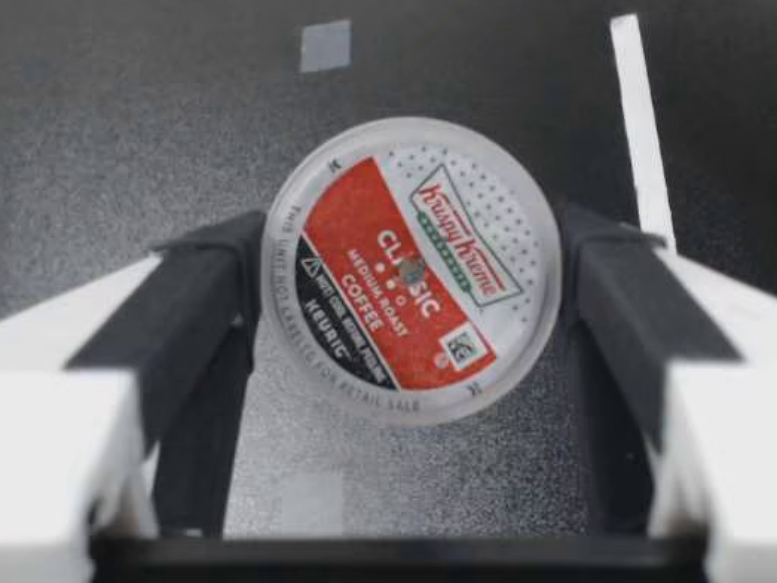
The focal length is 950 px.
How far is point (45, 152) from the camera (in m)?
0.351
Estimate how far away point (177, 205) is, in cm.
32.8
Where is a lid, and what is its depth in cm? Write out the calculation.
Position in the image: (412, 262)
Endpoints: (411, 118), (411, 424)
Apparent size = 424 - 118 = 306 px
True size ~ 3.8 cm
Distance = focal length * true size / apparent size = 950 * 3.8 / 306 = 11.8 cm
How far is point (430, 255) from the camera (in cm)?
11.7
